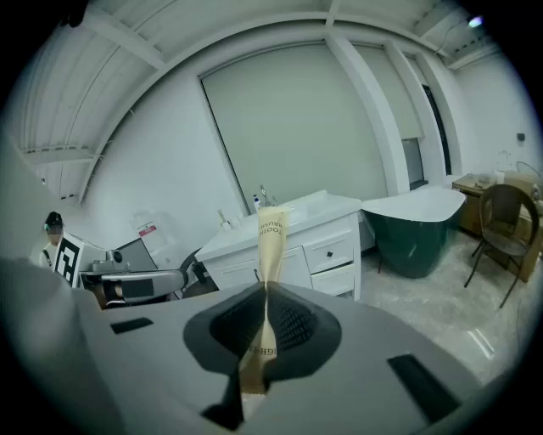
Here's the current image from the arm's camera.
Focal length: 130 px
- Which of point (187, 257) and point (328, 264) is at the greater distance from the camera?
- Point (187, 257) is more distant.
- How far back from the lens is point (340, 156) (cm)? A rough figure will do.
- Estimated at 110 centimetres.
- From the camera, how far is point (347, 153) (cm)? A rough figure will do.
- Estimated at 109 centimetres.
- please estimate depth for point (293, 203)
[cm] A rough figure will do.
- The depth is 108 centimetres.
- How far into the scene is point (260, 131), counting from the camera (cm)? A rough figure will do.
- Estimated at 106 centimetres.
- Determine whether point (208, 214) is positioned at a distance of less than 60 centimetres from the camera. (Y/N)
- N
